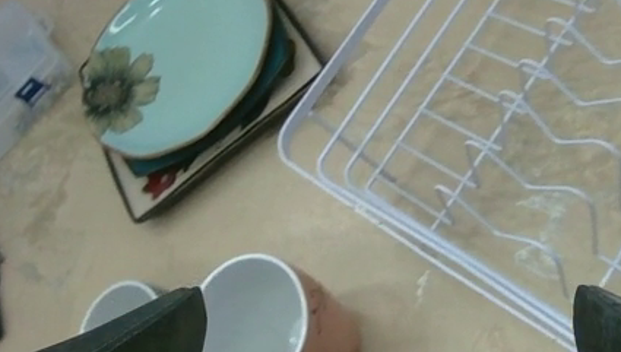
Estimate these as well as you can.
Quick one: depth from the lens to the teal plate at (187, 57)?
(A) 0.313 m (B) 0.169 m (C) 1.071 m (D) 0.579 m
D
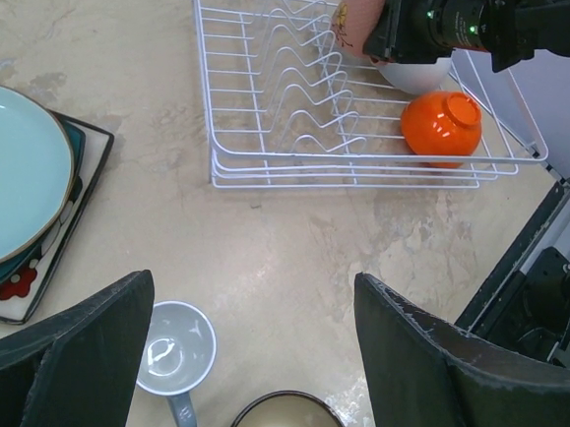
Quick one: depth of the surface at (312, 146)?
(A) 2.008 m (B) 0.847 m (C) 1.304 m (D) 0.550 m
D
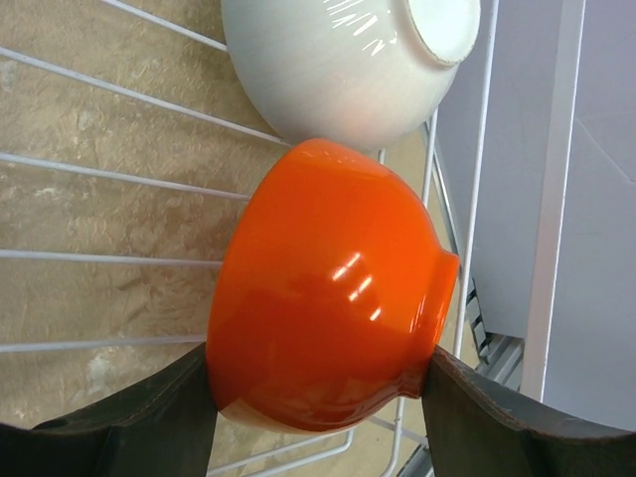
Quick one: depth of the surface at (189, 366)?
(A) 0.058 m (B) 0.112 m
B
